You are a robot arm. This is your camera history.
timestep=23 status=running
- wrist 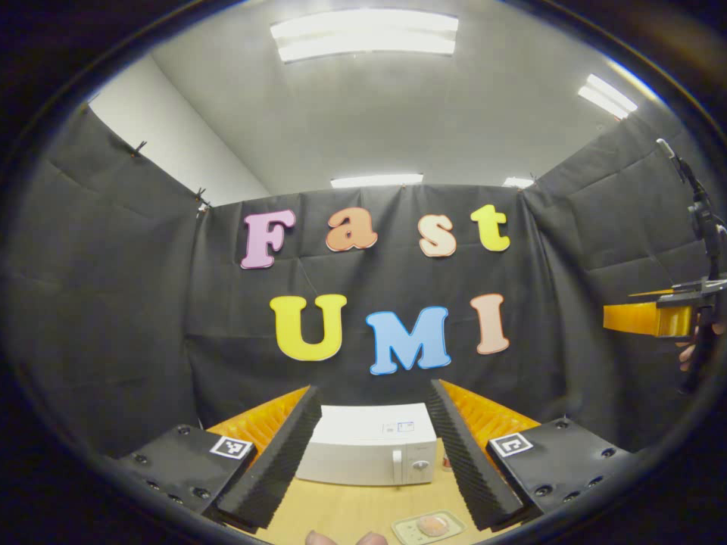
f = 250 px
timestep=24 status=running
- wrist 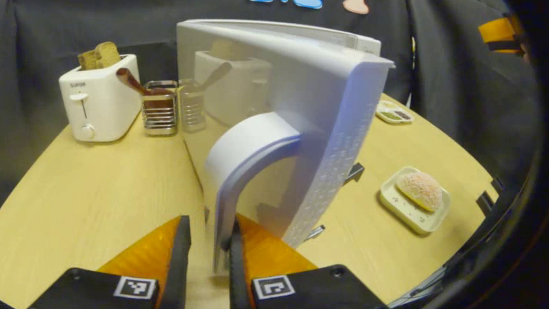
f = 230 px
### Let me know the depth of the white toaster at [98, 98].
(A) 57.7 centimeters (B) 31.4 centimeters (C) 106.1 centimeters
(B)

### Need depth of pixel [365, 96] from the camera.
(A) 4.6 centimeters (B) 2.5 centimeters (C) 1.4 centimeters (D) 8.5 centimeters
(D)

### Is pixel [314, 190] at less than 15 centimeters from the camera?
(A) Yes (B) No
(A)

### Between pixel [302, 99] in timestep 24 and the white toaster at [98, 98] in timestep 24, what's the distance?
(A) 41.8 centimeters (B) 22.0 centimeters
(A)

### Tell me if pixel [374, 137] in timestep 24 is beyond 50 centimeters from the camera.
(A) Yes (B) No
(A)

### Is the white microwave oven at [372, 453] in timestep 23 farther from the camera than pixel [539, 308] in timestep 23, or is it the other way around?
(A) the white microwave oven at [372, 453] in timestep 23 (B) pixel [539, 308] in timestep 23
(B)

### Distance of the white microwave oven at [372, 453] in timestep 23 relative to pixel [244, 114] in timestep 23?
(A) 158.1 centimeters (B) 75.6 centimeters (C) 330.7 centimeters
(C)

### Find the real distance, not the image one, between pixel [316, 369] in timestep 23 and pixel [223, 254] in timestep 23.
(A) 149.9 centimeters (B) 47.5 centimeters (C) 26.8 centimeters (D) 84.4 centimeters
(D)

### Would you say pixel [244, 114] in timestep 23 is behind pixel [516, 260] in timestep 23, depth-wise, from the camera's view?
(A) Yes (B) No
(A)

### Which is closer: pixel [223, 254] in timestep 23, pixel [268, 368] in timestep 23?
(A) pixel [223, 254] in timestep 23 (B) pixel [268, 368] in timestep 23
(B)

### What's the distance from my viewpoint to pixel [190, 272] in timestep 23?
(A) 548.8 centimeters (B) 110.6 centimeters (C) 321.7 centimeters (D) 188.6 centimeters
(B)

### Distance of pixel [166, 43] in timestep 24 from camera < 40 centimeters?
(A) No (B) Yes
(A)

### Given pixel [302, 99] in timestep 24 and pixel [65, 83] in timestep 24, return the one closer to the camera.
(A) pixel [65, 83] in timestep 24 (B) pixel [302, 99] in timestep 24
(B)

